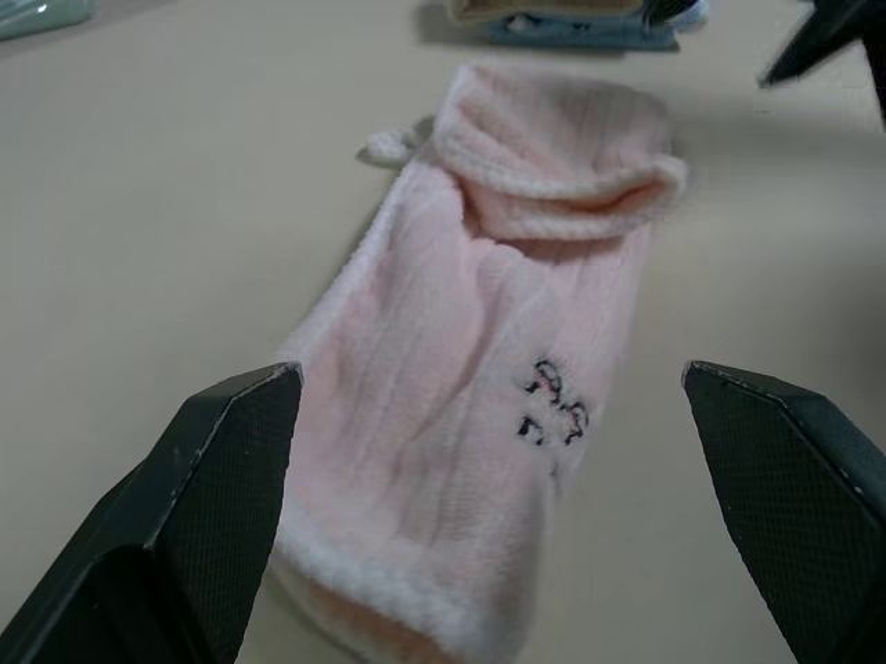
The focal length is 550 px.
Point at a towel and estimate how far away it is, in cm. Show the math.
Position in the image: (460, 352)
Edge pixels: (313, 310), (601, 411)
Size in pixels = √((601 − 313)² + (411 − 310)²) = 305 px
True size ≈ 10.1 cm
Depth = focal length × true size ÷ size in pixels = 550 × 10.1 ÷ 305 = 18.2 cm
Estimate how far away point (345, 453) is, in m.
0.15
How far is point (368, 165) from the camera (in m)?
0.28
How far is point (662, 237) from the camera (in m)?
0.24
